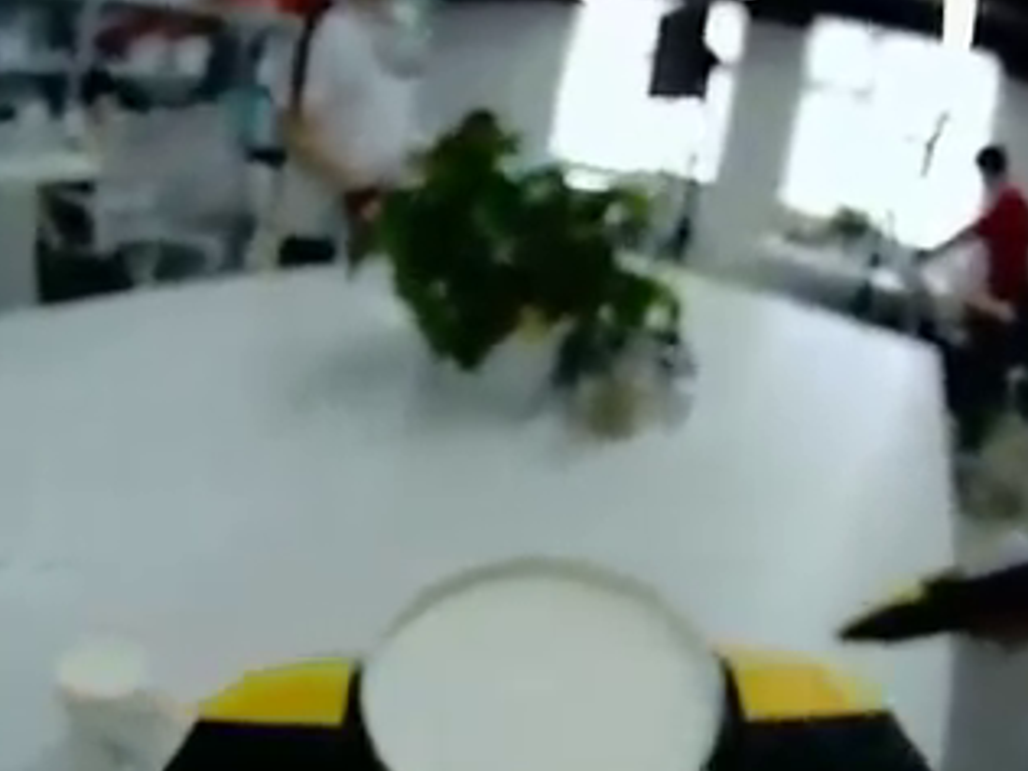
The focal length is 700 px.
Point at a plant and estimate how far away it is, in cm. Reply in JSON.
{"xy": [515, 258], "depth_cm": 69.0}
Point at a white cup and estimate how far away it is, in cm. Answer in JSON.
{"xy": [541, 769], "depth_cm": 8.2}
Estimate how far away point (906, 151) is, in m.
4.296
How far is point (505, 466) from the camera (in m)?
0.687
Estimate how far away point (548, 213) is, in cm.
74.0
